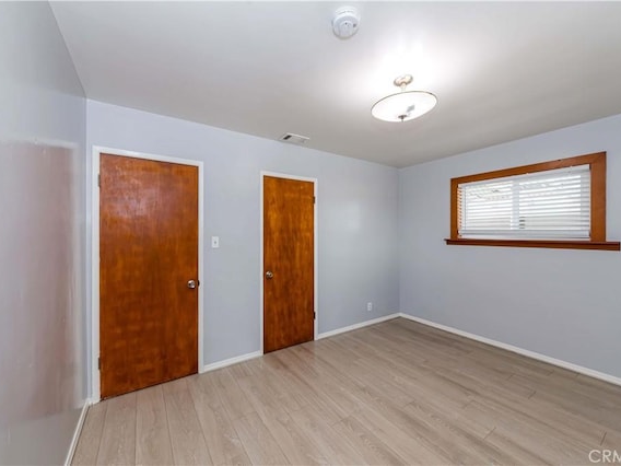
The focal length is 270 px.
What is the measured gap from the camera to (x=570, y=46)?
5.29 feet

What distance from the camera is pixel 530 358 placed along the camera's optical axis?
9.93 feet

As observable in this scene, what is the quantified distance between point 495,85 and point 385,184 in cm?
235

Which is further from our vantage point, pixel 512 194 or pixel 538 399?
pixel 512 194

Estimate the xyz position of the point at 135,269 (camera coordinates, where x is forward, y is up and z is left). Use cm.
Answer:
(225, -31, 151)

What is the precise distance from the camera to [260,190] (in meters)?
2.98

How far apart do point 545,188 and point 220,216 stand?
11.5 feet

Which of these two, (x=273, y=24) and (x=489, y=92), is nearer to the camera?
(x=273, y=24)

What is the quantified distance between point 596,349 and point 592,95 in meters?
2.29

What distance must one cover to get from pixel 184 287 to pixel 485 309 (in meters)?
3.52

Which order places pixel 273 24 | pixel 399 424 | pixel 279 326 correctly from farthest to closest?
pixel 279 326 → pixel 399 424 → pixel 273 24

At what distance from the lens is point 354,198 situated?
3.92 m

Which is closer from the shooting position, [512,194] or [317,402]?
[317,402]

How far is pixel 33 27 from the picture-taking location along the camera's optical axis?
3.59 ft

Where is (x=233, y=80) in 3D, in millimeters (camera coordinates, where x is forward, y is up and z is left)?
(1879, 1079, 549)

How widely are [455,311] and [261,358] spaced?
8.70ft

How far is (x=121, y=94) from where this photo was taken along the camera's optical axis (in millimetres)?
2034

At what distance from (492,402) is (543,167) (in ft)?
7.95

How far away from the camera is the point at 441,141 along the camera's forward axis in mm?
3209

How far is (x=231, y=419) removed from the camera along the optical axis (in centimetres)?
198

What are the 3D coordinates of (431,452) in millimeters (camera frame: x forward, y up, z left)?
(1737, -1390, -762)

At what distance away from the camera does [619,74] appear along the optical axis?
6.28 feet

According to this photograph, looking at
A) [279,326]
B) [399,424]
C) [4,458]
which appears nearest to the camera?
[4,458]
